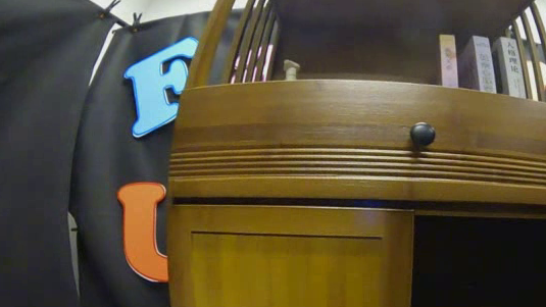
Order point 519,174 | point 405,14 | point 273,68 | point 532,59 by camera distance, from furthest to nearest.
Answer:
point 273,68 > point 405,14 > point 532,59 > point 519,174

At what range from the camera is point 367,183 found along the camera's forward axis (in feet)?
0.99

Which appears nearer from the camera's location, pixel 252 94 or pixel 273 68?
pixel 252 94

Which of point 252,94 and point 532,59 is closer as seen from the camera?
point 252,94

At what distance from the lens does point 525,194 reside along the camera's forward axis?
10.39 inches

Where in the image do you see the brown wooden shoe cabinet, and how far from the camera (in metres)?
(396, 162), 0.303 metres

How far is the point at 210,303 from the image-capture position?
31.7 cm

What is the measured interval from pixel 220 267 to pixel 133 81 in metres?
0.81

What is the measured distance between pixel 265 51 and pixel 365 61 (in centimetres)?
24.0

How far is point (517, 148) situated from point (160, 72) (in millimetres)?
906

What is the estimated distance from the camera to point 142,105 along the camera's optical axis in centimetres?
88.7

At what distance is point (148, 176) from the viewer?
32.14 inches

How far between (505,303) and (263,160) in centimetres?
57.5

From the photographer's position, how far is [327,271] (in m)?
0.30

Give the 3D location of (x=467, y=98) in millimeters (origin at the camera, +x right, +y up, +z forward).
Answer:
(201, 79, 307)

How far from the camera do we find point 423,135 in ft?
0.97

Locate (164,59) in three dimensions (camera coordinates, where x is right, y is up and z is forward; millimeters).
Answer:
(-344, 333, 924)

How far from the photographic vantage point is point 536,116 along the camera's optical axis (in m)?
0.29
